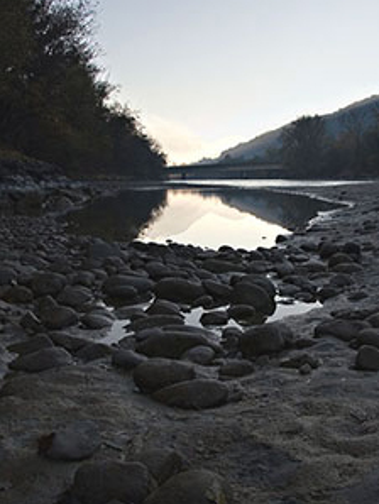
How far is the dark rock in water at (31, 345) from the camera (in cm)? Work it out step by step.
Opposite edges: (8, 351), (50, 338)
Physical size ≈ 32.9 cm
Size in pixels = √((50 − 8)² + (351 − 338)²) = 44 px
Focal length ≈ 570 px
Depth = focal length × physical size / size in pixels = 570 × 32.9 / 44 = 426.2 cm
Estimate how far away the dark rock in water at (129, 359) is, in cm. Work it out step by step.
Opposite edges: (111, 352), (143, 361)
Physical size ≈ 23.3 cm
Size in pixels = √((143 − 111)² + (361 − 352)²) = 33 px
Depth = focal length × physical size / size in pixels = 570 × 23.3 / 33 = 402.5 cm
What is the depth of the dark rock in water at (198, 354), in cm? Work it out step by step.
Opposite edges: (183, 353), (213, 361)
Physical size ≈ 22.7 cm
Size in pixels = √((213 − 183)² + (361 − 353)²) = 31 px
Depth = focal length × physical size / size in pixels = 570 × 22.7 / 31 = 417.4 cm
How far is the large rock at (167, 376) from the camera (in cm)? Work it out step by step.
Opposite edges: (135, 386), (191, 365)
Physical size ≈ 38.4 cm
Size in pixels = √((191 − 135)² + (386 − 365)²) = 60 px
Depth = focal length × physical size / size in pixels = 570 × 38.4 / 60 = 364.8 cm
